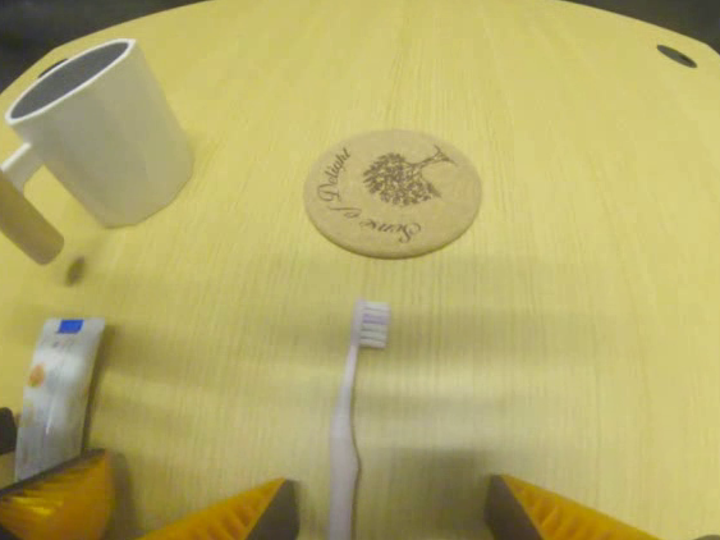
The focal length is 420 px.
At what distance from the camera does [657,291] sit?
0.671 ft

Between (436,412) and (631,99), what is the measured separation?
34.9cm

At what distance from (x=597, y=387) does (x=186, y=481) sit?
21.6 cm

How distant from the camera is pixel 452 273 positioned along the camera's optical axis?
220mm

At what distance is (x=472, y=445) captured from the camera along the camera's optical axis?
0.563ft

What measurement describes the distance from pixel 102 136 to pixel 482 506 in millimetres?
292

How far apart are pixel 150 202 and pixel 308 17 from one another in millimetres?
375

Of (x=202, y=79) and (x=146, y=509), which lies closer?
(x=146, y=509)

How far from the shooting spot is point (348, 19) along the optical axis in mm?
425

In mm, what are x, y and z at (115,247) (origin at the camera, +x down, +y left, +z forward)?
(-24, 167, 256)

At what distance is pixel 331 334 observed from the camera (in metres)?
0.21

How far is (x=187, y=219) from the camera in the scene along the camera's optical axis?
25.9 cm

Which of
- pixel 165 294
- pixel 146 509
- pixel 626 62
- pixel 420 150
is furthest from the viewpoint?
pixel 626 62

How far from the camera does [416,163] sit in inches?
10.22

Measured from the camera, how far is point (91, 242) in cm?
26.2

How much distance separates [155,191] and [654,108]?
1.348ft

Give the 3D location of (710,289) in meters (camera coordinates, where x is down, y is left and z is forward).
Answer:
(0.003, -0.220, 0.199)

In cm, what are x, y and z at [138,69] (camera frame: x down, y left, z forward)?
(-13.4, 12.4, 19.0)

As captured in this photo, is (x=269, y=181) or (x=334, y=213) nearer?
(x=334, y=213)

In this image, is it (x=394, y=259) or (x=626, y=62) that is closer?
(x=394, y=259)

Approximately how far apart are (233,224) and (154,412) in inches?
5.25

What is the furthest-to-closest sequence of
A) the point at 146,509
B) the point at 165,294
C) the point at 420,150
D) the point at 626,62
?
the point at 626,62
the point at 420,150
the point at 165,294
the point at 146,509

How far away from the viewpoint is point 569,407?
0.18 m
